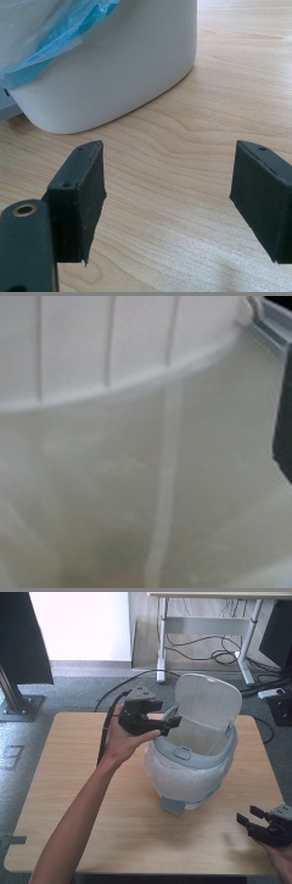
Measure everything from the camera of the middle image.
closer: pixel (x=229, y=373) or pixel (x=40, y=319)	pixel (x=40, y=319)
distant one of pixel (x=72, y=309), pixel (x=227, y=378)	pixel (x=227, y=378)
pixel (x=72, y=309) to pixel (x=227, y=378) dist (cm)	9.4
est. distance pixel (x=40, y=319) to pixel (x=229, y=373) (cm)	10.6
